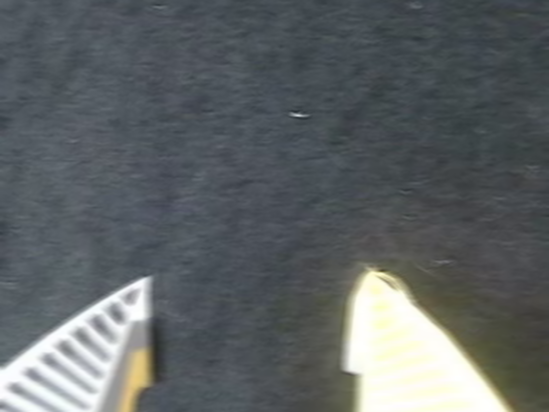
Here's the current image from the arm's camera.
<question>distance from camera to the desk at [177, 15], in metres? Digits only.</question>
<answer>0.185</answer>
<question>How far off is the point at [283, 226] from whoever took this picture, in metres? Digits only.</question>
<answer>0.166</answer>
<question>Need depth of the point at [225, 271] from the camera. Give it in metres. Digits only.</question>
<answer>0.163</answer>
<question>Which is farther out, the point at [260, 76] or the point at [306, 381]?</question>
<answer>point at [260, 76]</answer>
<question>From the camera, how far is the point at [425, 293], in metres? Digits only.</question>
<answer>0.160</answer>
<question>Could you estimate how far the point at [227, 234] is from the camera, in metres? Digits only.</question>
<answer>0.165</answer>
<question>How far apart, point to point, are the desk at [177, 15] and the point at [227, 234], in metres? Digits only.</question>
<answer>0.067</answer>
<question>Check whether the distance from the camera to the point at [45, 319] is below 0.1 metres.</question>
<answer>Nope</answer>
